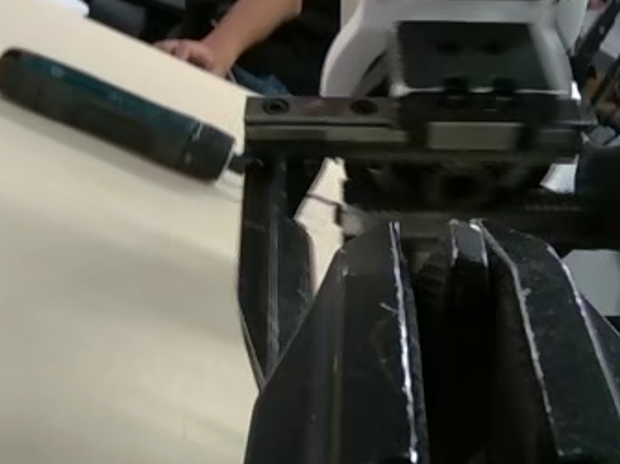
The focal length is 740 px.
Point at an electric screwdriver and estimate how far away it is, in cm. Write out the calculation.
Pixel: (108, 111)
Edge pixels: (102, 137), (122, 89)
Span in pixels = sqrt((122 - 102)^2 + (137 - 89)^2) = 52 px
Real span ≈ 3.6 cm
Depth = focal length * real span / span in pixels = 740 * 3.6 / 52 = 51.2 cm
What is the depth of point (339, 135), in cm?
15.6
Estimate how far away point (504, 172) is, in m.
0.16
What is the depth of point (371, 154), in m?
0.16
